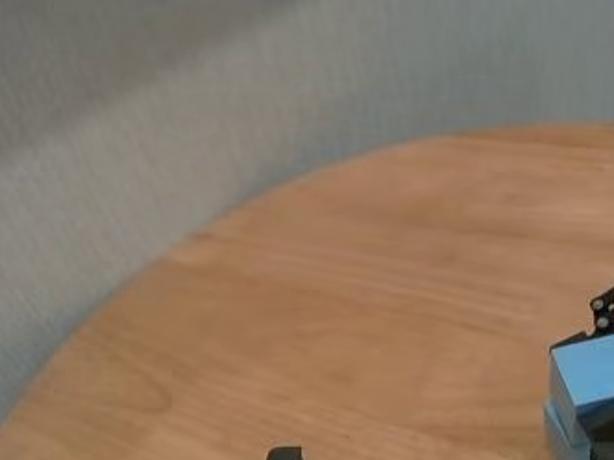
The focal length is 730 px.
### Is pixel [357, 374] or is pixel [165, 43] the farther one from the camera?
pixel [165, 43]

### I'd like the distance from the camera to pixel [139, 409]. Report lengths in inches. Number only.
17.0

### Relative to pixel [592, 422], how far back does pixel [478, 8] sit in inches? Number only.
17.1

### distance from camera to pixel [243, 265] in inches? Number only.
20.4

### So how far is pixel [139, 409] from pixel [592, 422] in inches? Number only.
10.4

